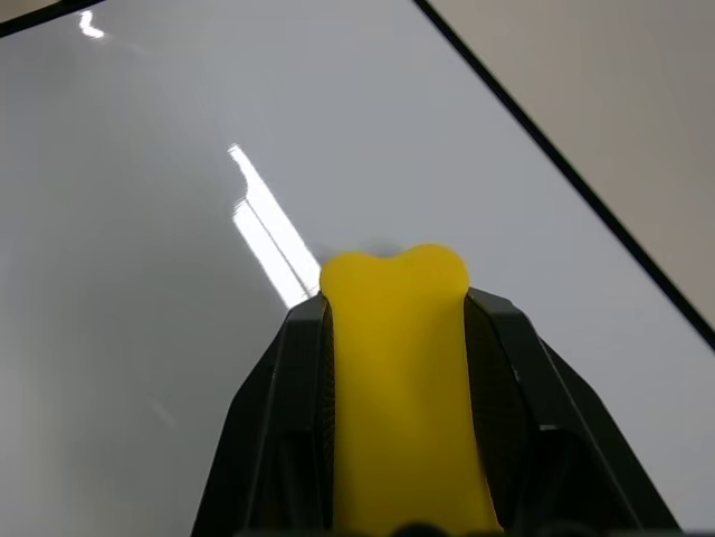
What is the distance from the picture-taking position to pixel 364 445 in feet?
0.26

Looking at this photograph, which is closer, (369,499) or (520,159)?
(369,499)

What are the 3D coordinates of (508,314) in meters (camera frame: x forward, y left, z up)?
(0.078, -0.028, -0.008)

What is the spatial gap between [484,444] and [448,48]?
4.98 inches

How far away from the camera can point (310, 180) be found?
0.13 meters

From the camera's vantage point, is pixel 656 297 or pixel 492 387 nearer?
pixel 492 387

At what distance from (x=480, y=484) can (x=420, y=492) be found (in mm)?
11

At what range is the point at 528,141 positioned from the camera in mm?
138

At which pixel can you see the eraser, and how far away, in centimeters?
(397,370), 8.5 centimeters

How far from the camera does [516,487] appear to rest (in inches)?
2.58

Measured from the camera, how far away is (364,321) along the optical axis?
89mm

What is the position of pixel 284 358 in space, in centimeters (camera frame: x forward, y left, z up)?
(7.0, 1.1, -1.4)

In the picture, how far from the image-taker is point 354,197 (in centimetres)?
13.0

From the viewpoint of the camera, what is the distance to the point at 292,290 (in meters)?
0.12

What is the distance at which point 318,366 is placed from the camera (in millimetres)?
69

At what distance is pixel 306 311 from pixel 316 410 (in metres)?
0.03

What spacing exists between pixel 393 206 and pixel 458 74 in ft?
0.17
